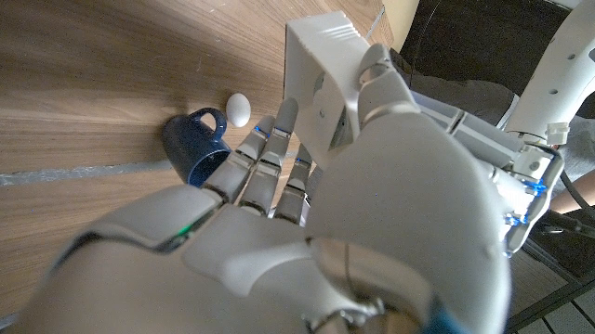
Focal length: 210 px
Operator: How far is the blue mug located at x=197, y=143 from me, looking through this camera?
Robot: about 29.6 cm
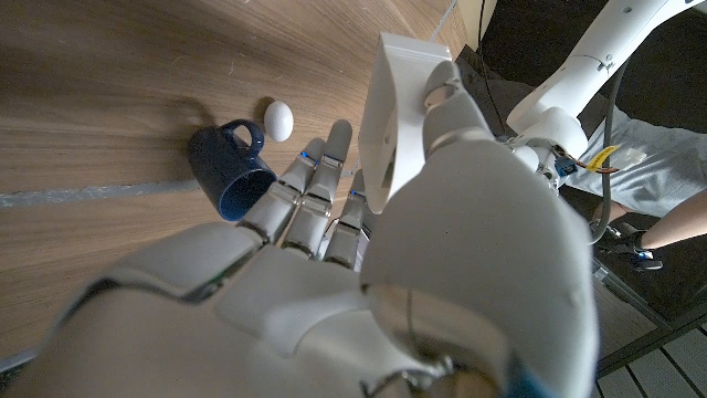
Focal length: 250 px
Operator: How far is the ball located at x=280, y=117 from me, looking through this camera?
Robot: about 37.8 cm
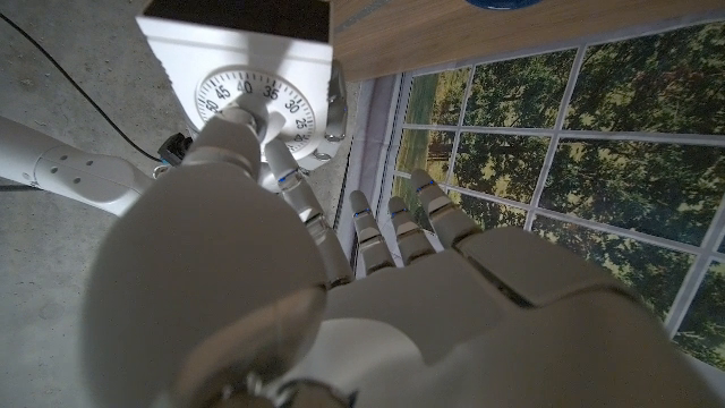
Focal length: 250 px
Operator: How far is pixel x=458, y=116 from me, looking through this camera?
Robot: about 60.5 cm
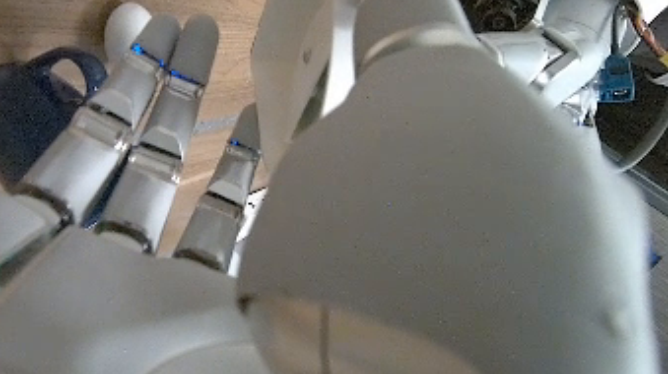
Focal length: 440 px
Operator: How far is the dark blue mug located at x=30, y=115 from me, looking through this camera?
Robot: about 24.7 cm
